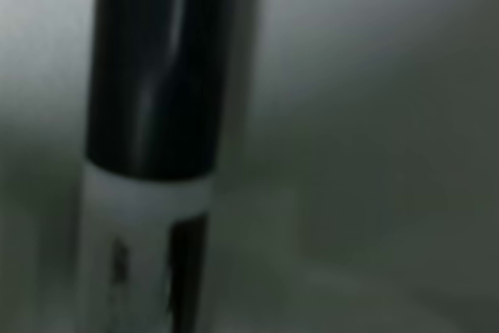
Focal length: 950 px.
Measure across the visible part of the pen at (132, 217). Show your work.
True size: about 1.4 cm
Edge pixels: (80, 215), (205, 222)
Apparent size = sqrt((205 - 80)^2 + (222 - 215)^2) = 125 px
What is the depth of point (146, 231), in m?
0.101
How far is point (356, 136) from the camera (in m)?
0.112
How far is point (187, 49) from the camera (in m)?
0.093
